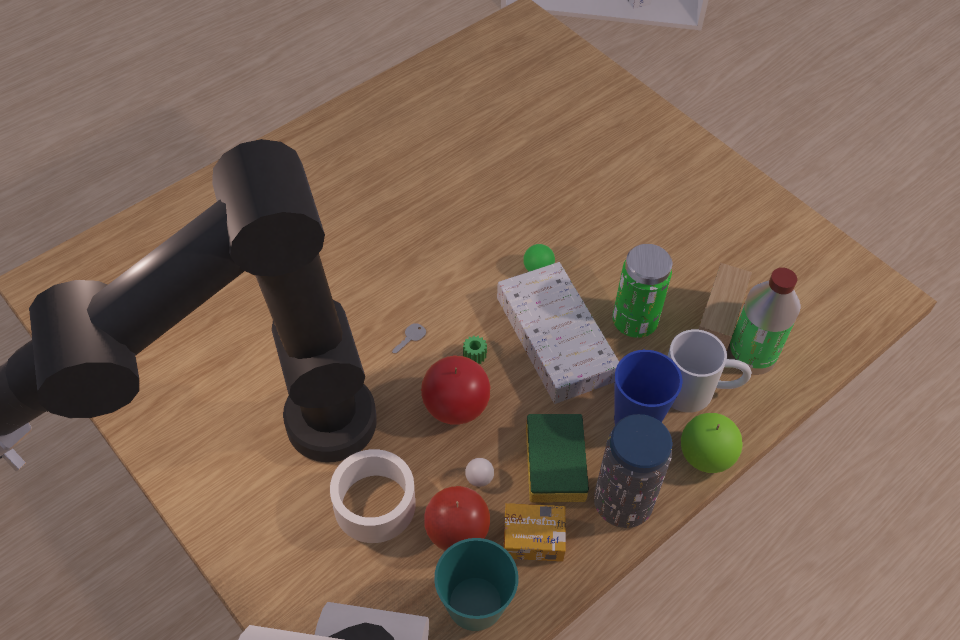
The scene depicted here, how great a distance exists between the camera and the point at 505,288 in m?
1.349

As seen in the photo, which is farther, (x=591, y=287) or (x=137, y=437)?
(x=591, y=287)

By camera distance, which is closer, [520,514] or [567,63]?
[520,514]

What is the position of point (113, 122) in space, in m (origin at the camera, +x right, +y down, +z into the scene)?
(-0.962, -0.518, 2.716)

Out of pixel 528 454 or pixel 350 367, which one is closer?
pixel 350 367

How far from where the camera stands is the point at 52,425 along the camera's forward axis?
219.1cm

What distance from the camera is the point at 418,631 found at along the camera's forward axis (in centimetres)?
97.8

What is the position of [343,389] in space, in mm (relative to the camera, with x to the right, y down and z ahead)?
(-149, 76, 1132)

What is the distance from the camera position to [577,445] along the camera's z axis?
4.015 feet

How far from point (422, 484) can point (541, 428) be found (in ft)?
0.512

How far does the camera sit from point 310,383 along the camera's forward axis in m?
1.102

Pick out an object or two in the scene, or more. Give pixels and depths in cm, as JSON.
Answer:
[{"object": "box", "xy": [557, 332], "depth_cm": 131.1}, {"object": "gear", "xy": [475, 349], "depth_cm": 133.4}]

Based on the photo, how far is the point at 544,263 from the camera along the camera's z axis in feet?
4.520

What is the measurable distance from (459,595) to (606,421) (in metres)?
0.287

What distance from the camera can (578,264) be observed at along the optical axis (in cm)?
142.1

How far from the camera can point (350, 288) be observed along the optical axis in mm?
1390

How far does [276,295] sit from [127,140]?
188.0 cm

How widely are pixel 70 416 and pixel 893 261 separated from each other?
6.867ft
